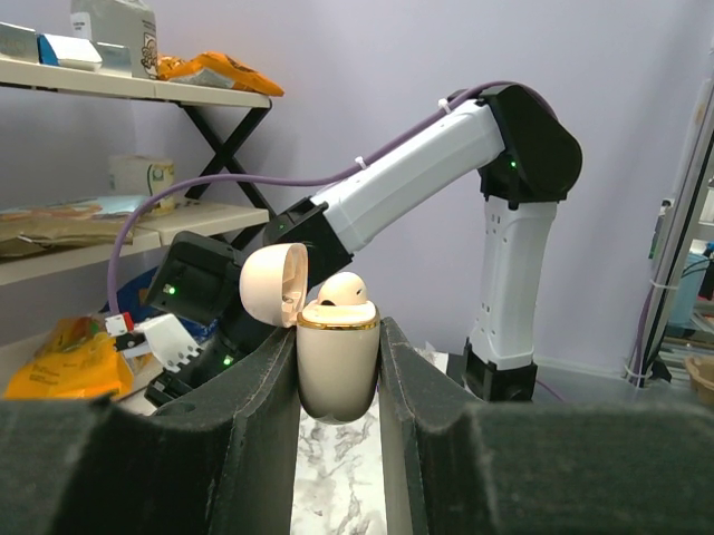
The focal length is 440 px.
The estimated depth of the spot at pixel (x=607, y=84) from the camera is 68.3cm.
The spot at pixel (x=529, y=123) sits 38.7cm from the camera.
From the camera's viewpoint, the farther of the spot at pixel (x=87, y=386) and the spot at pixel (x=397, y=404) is the spot at pixel (x=87, y=386).
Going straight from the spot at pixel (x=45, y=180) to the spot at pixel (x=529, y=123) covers 78.5cm.
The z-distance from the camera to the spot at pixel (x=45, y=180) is 74.9cm.
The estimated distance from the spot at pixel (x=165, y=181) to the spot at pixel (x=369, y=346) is 73.3cm.
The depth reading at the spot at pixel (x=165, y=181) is 74.2cm.
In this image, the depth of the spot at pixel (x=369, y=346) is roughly 11.4cm.
